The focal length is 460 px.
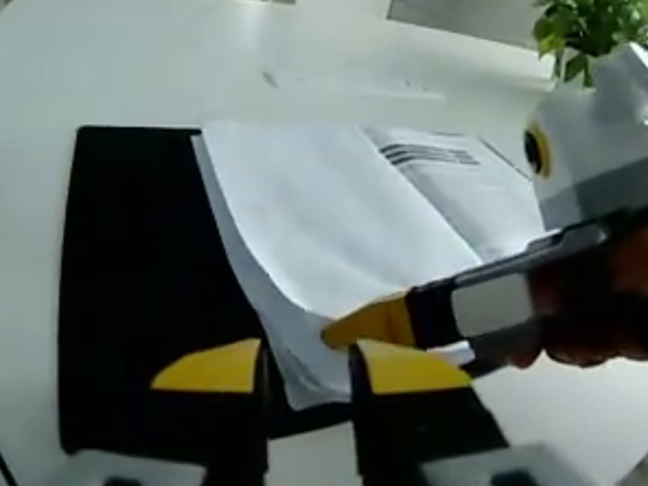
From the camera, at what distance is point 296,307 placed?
0.28m

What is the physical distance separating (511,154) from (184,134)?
418mm

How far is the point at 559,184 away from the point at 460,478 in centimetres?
16.4

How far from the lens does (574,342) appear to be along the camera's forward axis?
20.2 cm

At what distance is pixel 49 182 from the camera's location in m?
0.32

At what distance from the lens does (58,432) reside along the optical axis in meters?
0.18

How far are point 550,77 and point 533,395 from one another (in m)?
1.15

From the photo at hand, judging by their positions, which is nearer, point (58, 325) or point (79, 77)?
point (58, 325)

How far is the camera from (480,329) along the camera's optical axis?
183 millimetres

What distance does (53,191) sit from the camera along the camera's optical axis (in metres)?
0.31

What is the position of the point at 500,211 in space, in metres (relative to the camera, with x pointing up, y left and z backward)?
(0.025, -0.170, -0.423)

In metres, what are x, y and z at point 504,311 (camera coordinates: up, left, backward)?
(-0.031, -0.072, -0.176)

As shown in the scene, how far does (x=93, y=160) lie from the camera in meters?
0.35

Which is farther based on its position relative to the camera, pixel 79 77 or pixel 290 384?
pixel 79 77

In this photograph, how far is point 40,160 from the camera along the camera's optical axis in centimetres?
33.1

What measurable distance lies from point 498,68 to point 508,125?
0.45 metres

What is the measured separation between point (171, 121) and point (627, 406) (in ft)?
1.57

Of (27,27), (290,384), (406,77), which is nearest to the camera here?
(290,384)

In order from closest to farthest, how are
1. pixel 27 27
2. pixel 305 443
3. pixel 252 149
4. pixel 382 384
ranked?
pixel 382 384 → pixel 305 443 → pixel 252 149 → pixel 27 27

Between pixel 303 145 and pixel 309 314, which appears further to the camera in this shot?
pixel 303 145

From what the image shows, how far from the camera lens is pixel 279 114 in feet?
1.68

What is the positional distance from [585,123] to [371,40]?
85.6cm

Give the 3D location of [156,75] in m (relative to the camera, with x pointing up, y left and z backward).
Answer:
(0.203, 0.212, -0.523)
